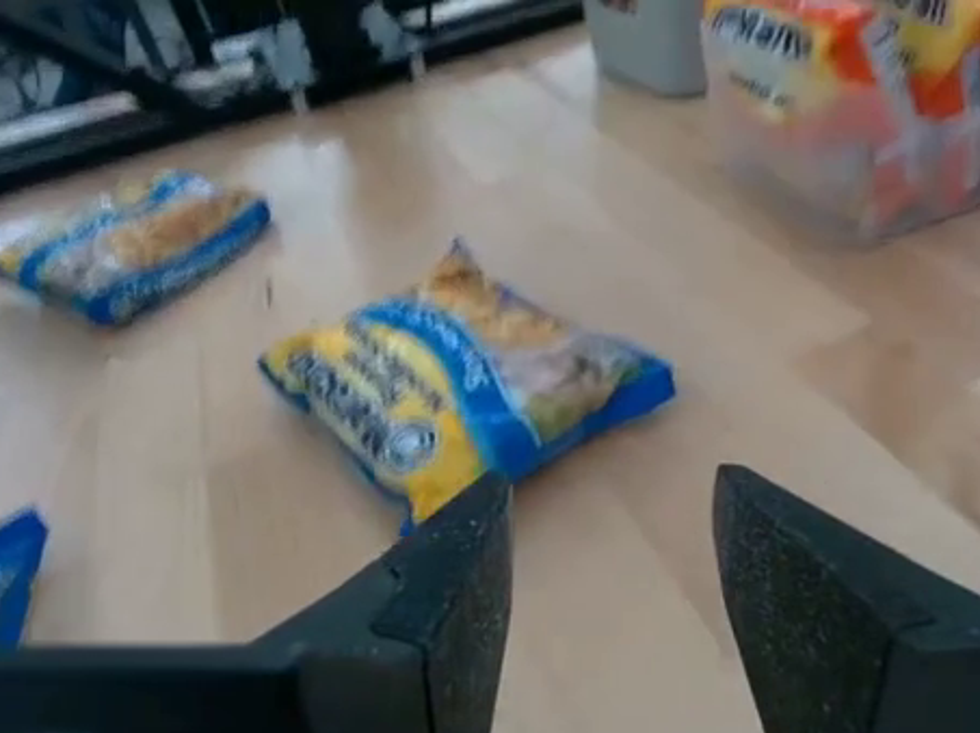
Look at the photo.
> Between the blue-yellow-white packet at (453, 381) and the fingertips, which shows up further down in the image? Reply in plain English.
The fingertips are further down in the image.
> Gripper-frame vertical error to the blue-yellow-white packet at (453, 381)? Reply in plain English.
The up/down move of the end effector in its own frame that lines it up with the blue-yellow-white packet at (453, 381) is 3.1 cm down.
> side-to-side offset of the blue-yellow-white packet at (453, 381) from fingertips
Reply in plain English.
4.5 cm left to line up with the blue-yellow-white packet at (453, 381).
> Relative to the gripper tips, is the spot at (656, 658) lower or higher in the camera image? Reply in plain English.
The spot at (656, 658) is lower in the camera image.
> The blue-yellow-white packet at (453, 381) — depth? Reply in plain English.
The blue-yellow-white packet at (453, 381) sits about 25.6 cm away.
